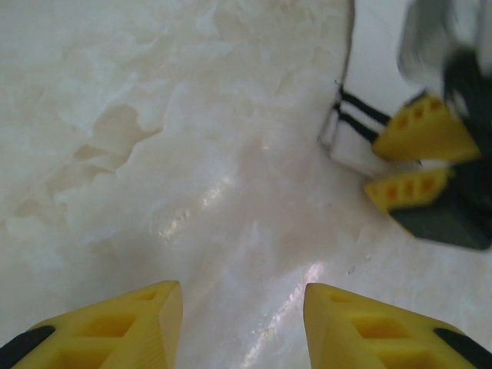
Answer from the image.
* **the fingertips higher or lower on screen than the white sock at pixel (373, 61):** lower
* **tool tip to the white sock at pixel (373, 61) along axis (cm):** 19
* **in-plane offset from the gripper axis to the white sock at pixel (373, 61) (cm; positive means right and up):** [+10, +6]
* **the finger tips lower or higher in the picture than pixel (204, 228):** lower
